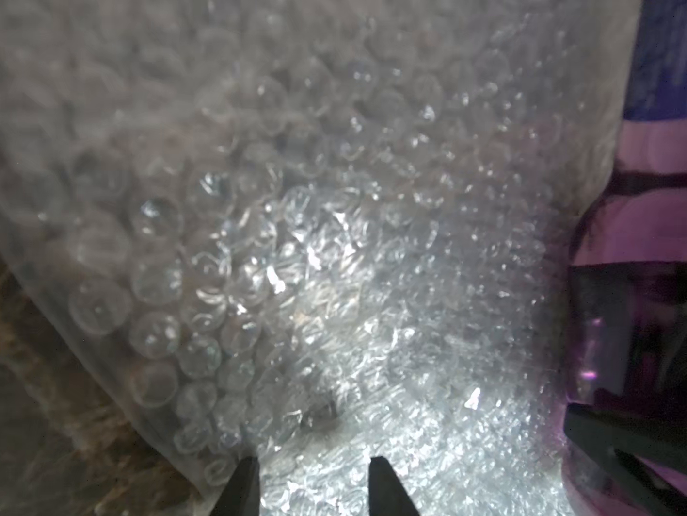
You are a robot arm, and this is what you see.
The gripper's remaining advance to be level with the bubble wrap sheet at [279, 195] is 1.5 cm.
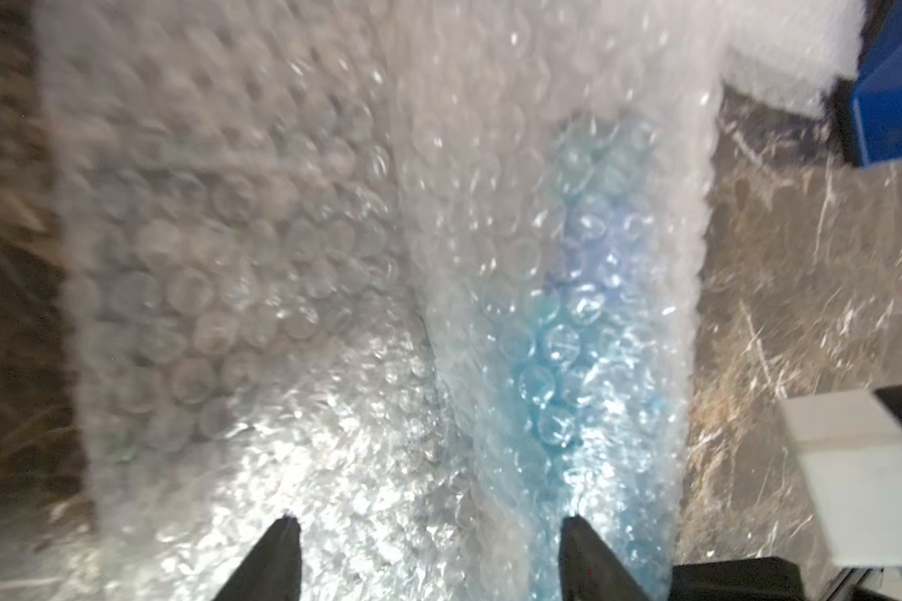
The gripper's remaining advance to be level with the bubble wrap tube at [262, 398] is 3.2 cm.
